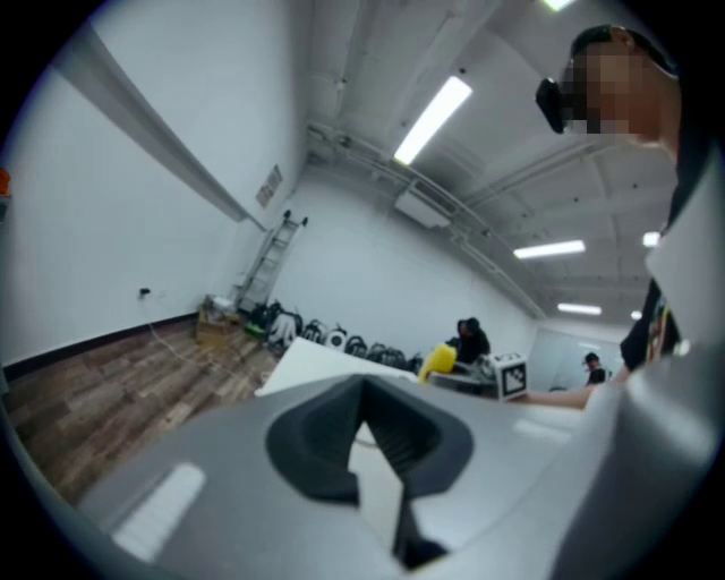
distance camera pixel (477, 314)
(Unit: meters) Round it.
about 3.8 meters

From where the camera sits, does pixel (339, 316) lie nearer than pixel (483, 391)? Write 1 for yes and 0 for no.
0

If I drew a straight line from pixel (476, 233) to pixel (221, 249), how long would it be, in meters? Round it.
about 4.6 meters

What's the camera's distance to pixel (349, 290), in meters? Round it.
about 3.0 meters

